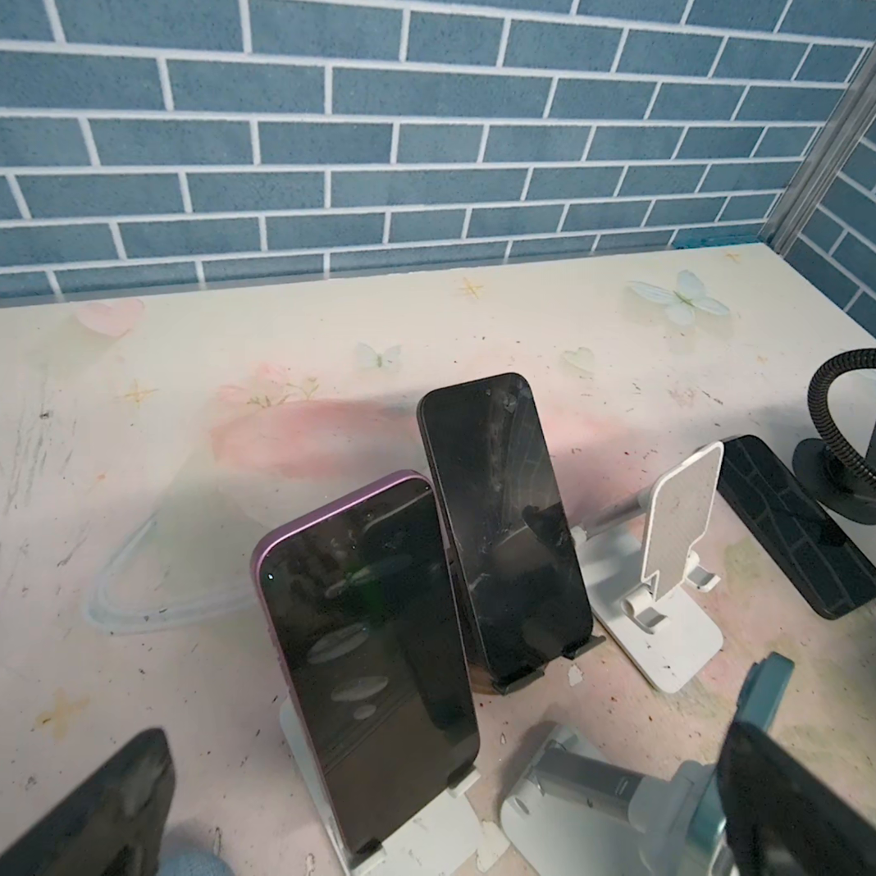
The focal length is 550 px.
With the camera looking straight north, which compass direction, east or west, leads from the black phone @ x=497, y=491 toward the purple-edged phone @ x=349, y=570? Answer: west
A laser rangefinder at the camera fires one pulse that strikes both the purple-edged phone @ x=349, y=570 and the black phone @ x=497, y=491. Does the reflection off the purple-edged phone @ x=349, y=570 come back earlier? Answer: yes
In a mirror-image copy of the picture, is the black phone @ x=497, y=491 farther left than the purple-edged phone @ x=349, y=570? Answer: yes
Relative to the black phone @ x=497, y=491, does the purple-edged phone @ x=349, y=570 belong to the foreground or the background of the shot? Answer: the foreground
